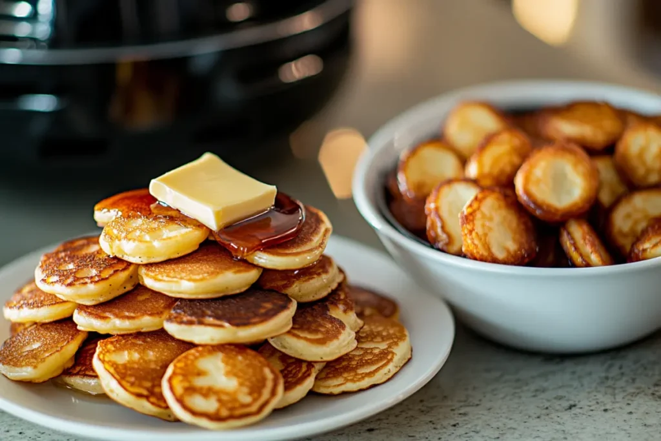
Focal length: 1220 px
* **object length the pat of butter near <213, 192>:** 44 millimetres.
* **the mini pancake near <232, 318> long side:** 43 millimetres.
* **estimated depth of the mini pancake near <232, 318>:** 392 millimetres.
